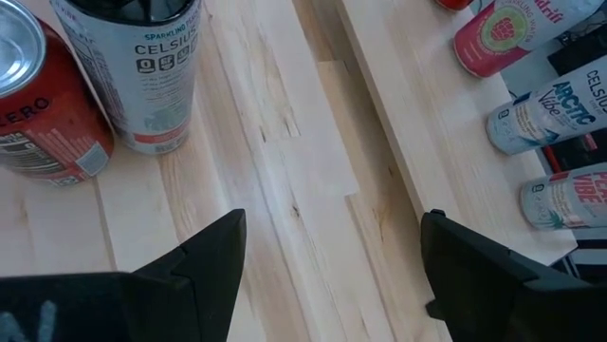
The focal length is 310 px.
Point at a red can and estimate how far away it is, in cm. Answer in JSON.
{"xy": [55, 133], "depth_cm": 15.1}
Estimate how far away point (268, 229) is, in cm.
26.6
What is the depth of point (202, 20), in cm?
29.8
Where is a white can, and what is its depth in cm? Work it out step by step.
Location: (557, 113)
Endpoints: (542, 86), (567, 139)
Apparent size = sqrt((567 - 542)^2 + (139 - 86)^2) = 59 px
Actual size ≈ 5.3 cm
Distance = focal length * actual size / apparent size = 310 * 5.3 / 59 = 27.8 cm
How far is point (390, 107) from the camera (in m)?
0.297
